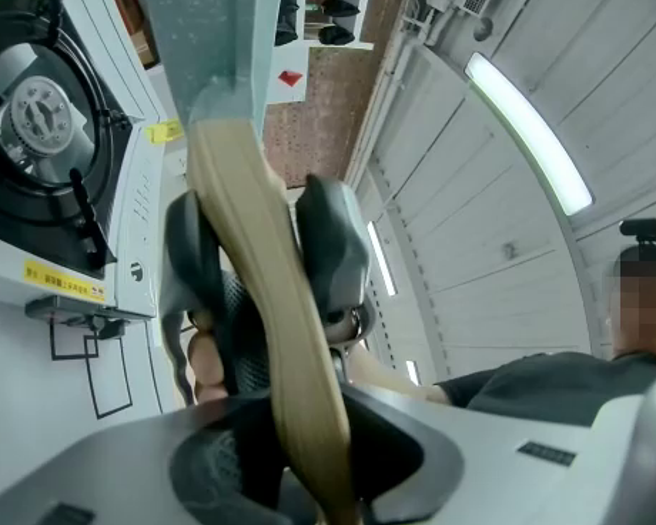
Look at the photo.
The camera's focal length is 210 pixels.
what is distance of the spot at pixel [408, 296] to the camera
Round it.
305 centimetres
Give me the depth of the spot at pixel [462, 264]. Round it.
206 centimetres
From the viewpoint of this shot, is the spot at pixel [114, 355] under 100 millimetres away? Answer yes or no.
No
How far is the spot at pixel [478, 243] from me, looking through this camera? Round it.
182 centimetres
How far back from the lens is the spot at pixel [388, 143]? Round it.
288 centimetres
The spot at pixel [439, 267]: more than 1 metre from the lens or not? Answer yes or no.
Yes
